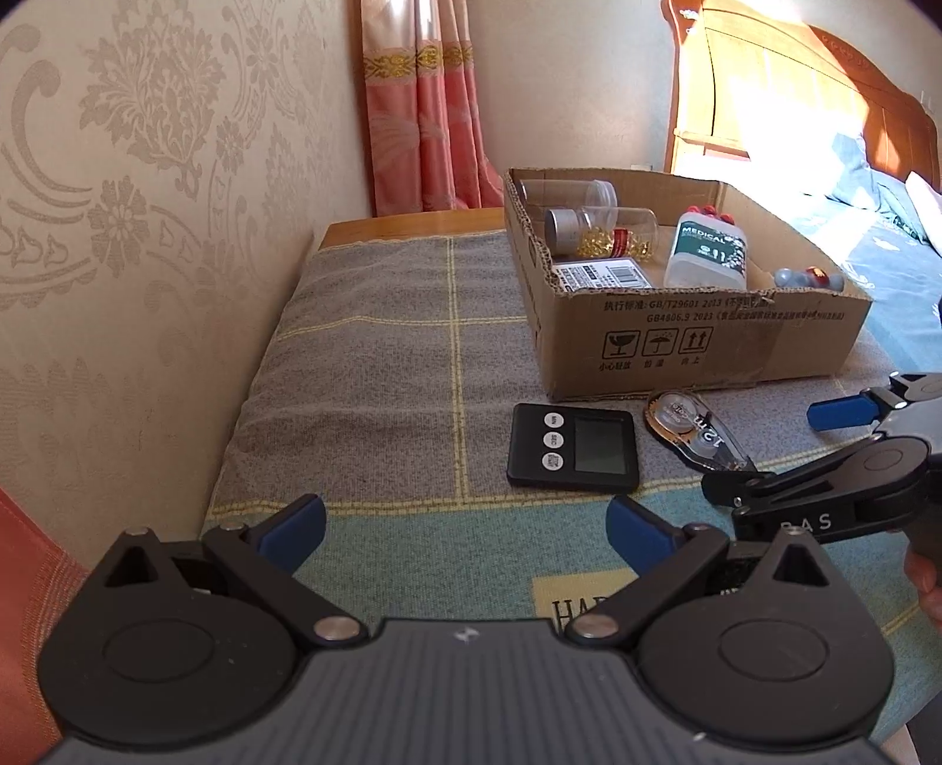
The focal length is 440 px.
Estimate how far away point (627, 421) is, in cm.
23.5
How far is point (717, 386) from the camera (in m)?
0.253
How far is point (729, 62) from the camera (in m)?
0.913
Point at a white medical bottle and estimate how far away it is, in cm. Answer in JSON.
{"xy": [707, 250], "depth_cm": 27.7}
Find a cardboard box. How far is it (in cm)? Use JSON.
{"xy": [619, 341], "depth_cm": 22.5}
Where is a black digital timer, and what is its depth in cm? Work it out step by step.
Location: (560, 447)
Edges: (510, 443), (636, 453)
Size in the image = sqrt((636 - 510)**2 + (453 - 443)**2) = 126 px
Real size ~ 6.8 cm
Distance from the camera = focal length * real size / size in the image = 440 * 6.8 / 126 = 23.7 cm
